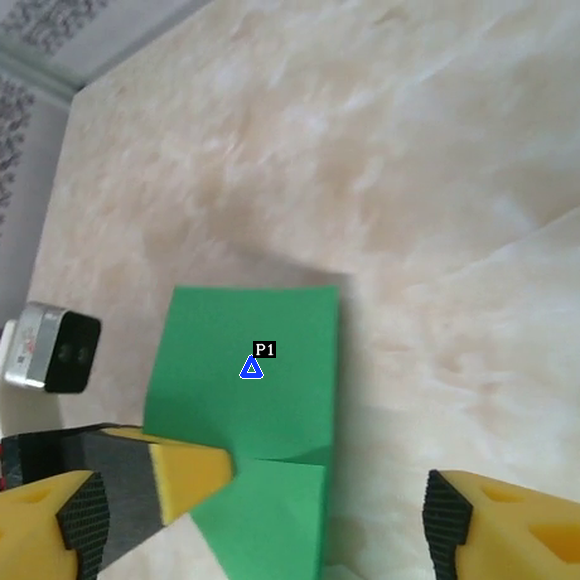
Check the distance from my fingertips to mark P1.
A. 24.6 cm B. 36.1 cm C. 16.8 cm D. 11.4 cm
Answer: C.
